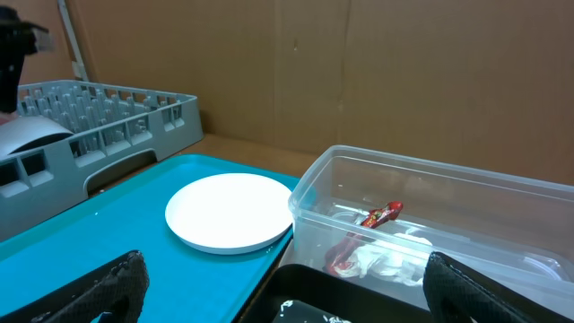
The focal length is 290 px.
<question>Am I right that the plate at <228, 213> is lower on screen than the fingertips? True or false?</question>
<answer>false</answer>
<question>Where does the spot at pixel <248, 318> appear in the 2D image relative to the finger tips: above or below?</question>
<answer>below</answer>
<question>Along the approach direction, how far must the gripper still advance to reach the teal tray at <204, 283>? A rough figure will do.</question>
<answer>16 cm</answer>
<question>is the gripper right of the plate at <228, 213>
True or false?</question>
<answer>true</answer>
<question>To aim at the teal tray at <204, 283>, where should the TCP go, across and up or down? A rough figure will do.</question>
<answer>left: 9 cm, down: 18 cm</answer>
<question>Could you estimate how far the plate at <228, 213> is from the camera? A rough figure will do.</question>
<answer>42 cm</answer>
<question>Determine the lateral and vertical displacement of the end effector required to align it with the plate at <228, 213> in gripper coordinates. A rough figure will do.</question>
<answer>left: 8 cm, down: 18 cm</answer>
